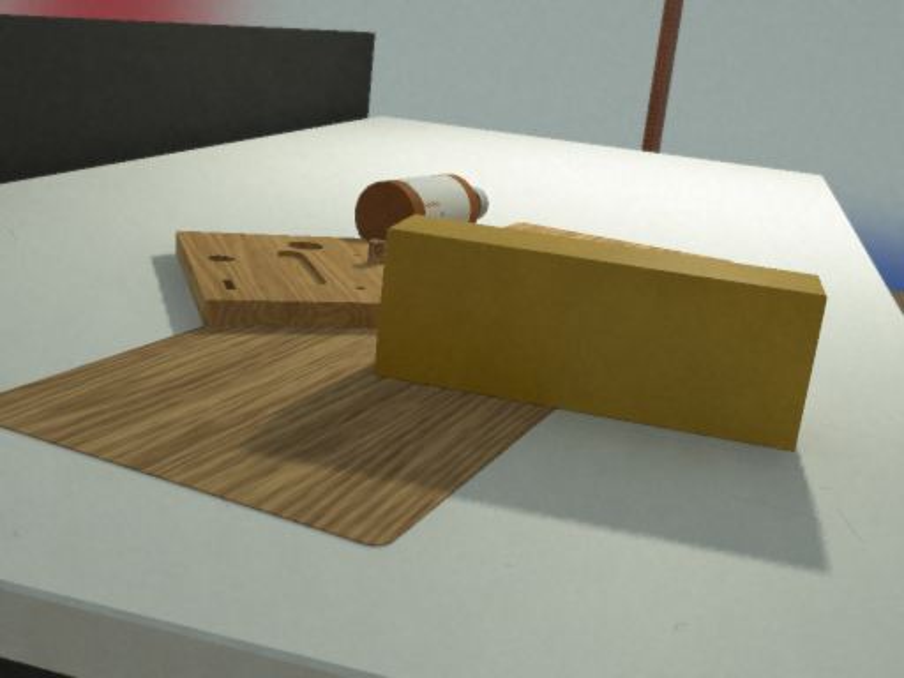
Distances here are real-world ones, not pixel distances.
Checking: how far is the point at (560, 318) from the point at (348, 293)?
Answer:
~17.6 cm
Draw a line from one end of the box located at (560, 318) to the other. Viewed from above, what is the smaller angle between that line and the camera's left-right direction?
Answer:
~14 deg
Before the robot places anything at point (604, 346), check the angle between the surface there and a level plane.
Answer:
~90 deg
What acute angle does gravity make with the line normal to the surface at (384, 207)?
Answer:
~90 deg
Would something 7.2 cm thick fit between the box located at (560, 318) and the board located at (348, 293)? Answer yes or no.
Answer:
No
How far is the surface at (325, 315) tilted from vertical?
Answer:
~0 deg
